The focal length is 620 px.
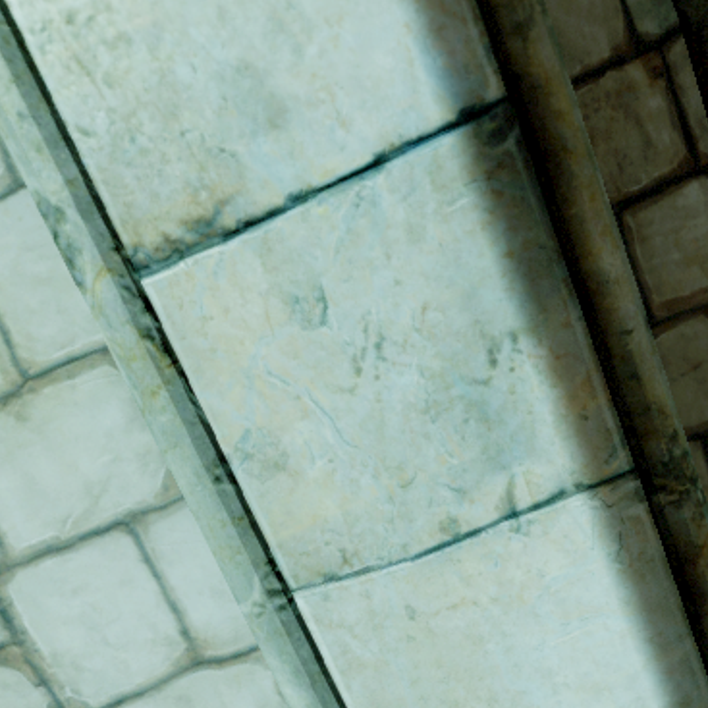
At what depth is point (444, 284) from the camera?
0.89 m

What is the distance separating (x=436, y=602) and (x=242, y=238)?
634 millimetres

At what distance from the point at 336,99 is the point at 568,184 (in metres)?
0.33

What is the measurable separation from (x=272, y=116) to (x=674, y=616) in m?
0.98

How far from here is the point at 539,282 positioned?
0.90 meters

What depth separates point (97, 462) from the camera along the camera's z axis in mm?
1212

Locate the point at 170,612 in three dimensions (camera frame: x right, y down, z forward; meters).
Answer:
(-0.40, 0.56, 1.30)

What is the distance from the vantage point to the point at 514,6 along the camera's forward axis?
80 cm

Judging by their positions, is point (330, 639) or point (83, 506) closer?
point (330, 639)

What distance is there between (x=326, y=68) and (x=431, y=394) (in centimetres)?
47

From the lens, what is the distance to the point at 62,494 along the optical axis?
1.22 metres

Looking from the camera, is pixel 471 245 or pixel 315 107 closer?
pixel 315 107

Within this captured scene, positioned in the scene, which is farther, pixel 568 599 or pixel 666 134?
pixel 666 134

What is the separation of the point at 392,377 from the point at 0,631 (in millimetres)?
1042

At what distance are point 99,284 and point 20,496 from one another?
2.13ft

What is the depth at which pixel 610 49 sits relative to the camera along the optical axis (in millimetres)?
1864

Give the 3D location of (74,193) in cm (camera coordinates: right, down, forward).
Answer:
(-37, -21, 79)

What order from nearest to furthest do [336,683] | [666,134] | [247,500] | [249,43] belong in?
1. [249,43]
2. [247,500]
3. [336,683]
4. [666,134]

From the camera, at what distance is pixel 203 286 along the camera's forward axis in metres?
0.86

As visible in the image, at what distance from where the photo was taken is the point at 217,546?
89 centimetres

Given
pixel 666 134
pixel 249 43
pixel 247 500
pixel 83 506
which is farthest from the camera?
pixel 666 134

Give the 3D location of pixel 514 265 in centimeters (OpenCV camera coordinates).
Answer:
(22, -13, 90)

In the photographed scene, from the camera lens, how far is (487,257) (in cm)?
89
